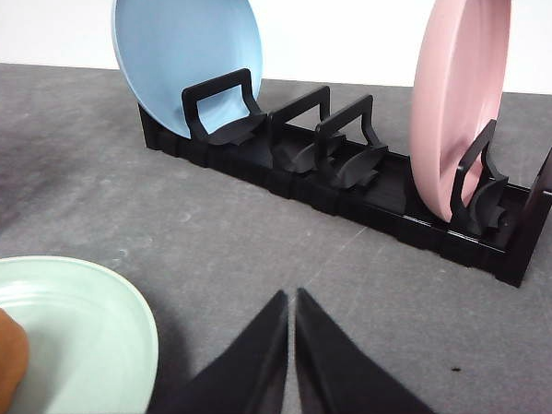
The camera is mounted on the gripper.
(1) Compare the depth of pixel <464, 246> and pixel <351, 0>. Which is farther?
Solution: Pixel <351, 0>
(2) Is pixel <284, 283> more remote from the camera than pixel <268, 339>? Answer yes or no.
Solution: Yes
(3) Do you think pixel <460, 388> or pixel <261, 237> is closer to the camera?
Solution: Pixel <460, 388>
